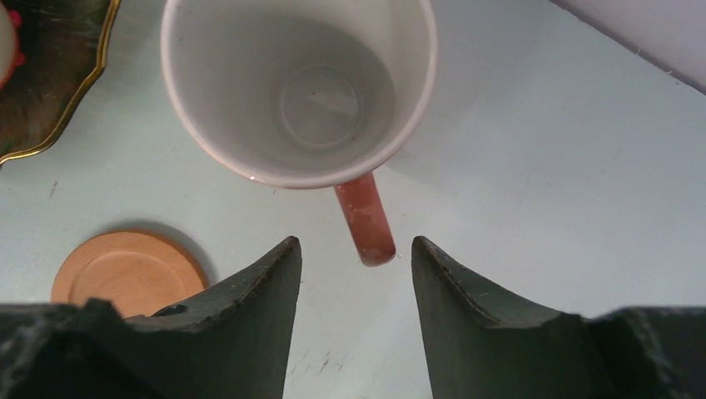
If the camera pans left, will the round cork coaster near (126,269) drift toward the middle of the frame? Answer: Yes.
If the round cork coaster near (126,269) were pushed directly away from the centre of the photo, which way would it move in the image, left or right? Answer: Left.
